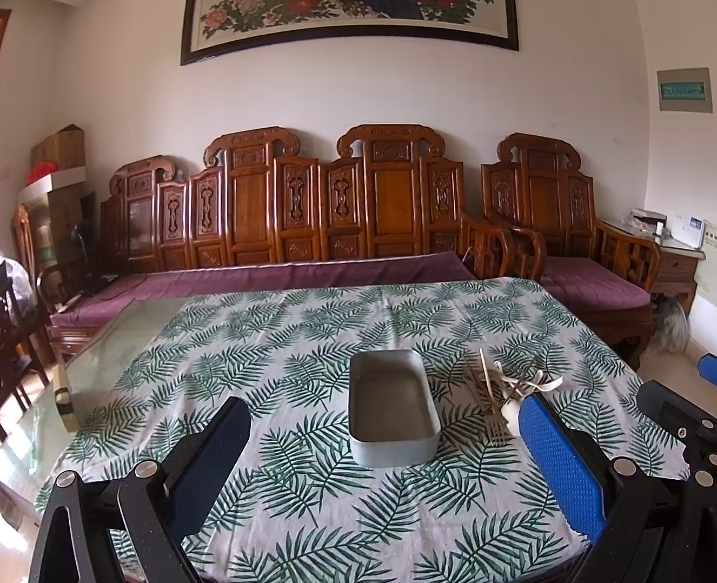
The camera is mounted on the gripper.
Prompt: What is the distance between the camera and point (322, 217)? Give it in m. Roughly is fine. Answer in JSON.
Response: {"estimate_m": 1.57}

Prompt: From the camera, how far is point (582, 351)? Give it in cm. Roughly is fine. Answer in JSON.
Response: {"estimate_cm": 60}

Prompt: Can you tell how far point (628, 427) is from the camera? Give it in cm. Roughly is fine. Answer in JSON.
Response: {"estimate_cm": 38}

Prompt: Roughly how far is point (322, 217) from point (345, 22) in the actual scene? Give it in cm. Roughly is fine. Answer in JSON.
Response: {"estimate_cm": 105}

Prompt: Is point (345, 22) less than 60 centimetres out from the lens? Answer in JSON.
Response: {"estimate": false}

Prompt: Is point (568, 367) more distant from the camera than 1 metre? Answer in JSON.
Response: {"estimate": false}

